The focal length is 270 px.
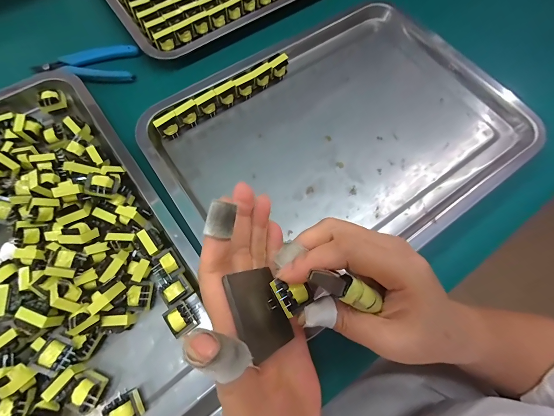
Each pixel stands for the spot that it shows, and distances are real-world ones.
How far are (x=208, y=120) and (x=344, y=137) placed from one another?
0.514ft

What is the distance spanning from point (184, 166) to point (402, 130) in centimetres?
25.0

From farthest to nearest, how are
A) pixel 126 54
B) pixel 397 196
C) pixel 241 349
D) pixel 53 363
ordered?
pixel 126 54, pixel 397 196, pixel 53 363, pixel 241 349

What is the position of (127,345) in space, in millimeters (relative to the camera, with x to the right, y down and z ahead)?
(-128, 117, 227)

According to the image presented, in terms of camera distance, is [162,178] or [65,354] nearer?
[65,354]

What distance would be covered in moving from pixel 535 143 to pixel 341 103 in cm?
20.7

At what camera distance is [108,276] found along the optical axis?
21.8 cm

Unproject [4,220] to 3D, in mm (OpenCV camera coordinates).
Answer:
(-254, 11, 242)

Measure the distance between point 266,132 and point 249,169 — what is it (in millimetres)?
49

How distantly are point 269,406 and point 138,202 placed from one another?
217 millimetres

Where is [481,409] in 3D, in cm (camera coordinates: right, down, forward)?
(15.3, 15.2, 21.0)

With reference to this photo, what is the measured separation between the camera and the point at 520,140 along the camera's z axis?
1.007 ft

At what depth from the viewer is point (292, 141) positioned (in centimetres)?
30.2

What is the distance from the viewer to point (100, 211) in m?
0.24

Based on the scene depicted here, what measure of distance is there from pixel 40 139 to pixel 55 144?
0.02 meters

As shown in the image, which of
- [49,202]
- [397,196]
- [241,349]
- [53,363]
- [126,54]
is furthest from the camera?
[126,54]

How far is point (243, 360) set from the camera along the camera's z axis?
4.49 inches

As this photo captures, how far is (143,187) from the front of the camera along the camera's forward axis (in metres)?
0.25

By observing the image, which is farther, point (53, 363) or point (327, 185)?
point (327, 185)

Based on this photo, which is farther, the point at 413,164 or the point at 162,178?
the point at 413,164

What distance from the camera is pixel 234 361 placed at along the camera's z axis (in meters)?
0.11

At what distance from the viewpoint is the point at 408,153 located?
306 millimetres

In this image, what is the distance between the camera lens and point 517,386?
0.827ft
